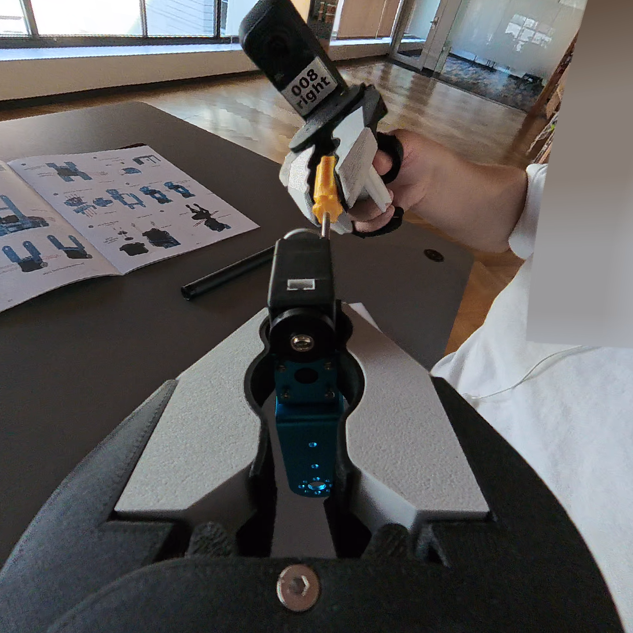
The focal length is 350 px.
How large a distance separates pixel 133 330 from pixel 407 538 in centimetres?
34.7

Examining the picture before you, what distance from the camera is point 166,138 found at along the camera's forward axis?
0.677 metres

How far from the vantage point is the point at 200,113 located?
3823 millimetres

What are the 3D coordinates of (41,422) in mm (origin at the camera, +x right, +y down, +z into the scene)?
(-210, 82, 260)

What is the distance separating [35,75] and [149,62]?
1.224 m

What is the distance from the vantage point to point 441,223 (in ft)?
1.342

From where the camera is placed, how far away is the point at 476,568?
54 millimetres

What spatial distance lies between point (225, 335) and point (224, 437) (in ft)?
0.987

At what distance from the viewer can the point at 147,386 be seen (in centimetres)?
30.2

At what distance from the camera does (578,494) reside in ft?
0.625

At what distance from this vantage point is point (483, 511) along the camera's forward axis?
6.2 cm

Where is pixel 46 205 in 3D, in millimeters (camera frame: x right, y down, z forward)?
(-338, -136, 446)

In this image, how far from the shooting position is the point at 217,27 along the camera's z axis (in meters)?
4.771

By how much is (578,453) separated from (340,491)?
0.195 meters

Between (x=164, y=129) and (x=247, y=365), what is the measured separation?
76.0 cm

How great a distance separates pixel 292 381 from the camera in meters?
0.116

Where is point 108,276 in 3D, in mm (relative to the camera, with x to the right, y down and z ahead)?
(-228, -41, 386)

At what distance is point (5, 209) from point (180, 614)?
516 millimetres
